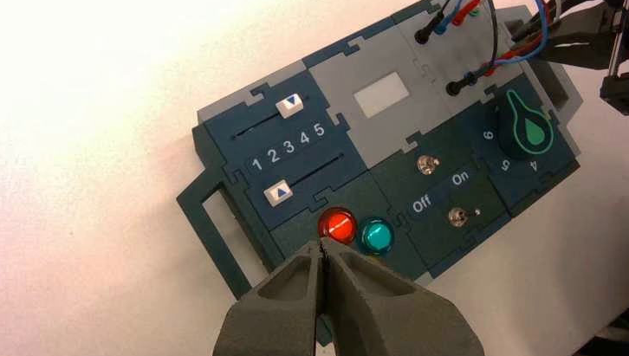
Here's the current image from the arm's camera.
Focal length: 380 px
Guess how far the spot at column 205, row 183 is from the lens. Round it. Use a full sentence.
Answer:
The camera is separated from the spot at column 205, row 183 by 28 centimeters.
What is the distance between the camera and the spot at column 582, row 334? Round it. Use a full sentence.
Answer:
In this image, the depth of the spot at column 582, row 334 is roughly 45 centimeters.
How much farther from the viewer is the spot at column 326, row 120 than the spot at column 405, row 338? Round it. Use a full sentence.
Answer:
With the spot at column 405, row 338 set to zero depth, the spot at column 326, row 120 sits at 24 centimeters.
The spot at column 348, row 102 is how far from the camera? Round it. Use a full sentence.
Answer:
In camera coordinates, the spot at column 348, row 102 has a depth of 32 centimeters.
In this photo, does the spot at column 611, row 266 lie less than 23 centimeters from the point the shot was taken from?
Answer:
No.
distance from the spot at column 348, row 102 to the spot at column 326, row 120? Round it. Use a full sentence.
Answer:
As the crow flies, the spot at column 348, row 102 to the spot at column 326, row 120 is 3 centimeters.
